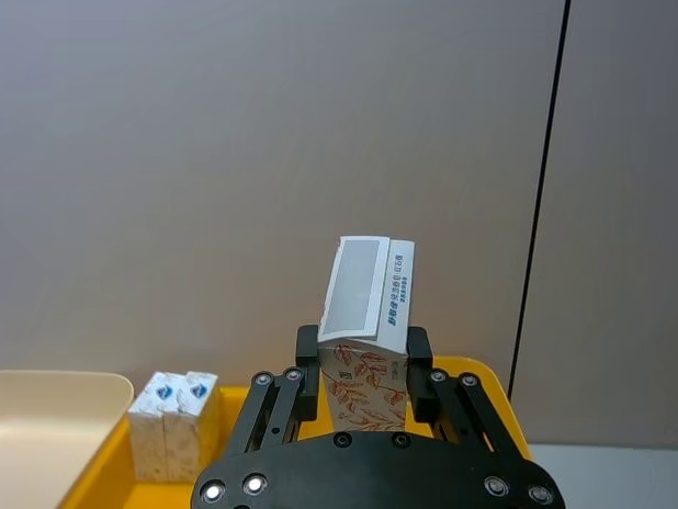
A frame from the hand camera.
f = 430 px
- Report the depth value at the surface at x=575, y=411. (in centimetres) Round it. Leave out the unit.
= 47
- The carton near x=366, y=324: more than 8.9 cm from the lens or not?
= yes
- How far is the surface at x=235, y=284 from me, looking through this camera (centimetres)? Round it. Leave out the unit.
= 44
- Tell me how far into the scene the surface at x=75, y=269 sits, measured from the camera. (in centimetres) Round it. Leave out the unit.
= 45
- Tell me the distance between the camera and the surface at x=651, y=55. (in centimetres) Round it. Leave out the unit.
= 33
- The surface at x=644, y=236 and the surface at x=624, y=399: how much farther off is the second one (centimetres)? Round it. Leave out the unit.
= 7
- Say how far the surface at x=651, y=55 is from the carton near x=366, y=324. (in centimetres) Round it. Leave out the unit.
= 33
